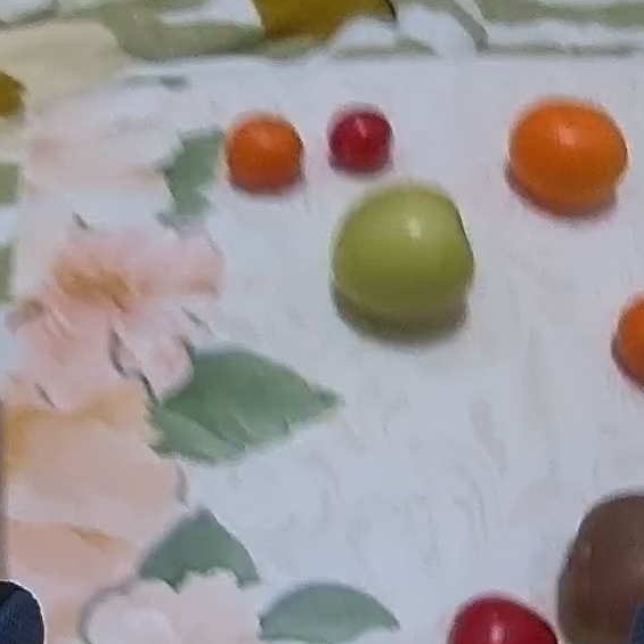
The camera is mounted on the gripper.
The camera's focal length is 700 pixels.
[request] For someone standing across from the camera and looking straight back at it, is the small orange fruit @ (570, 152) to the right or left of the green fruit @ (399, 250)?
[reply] left
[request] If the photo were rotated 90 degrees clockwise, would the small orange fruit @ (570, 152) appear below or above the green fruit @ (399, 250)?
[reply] below
